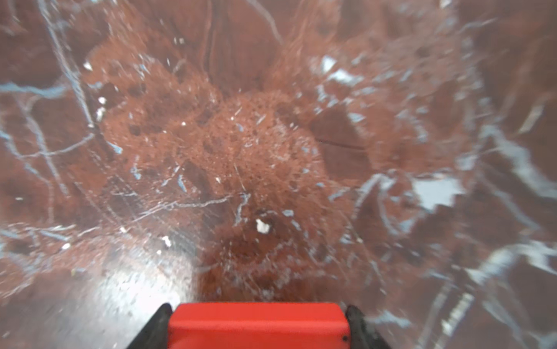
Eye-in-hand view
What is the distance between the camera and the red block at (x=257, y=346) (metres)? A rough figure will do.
Looks like 0.08 metres.

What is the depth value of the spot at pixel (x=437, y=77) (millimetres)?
I'd estimate 122 millimetres.

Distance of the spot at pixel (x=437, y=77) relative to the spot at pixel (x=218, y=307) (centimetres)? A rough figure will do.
My estimate is 13 centimetres.

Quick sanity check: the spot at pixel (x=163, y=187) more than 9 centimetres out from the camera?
Yes

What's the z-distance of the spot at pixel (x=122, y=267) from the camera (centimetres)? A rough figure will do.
About 11 centimetres from the camera.

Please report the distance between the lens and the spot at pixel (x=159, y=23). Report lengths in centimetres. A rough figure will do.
The camera is 11 centimetres from the spot at pixel (x=159, y=23).

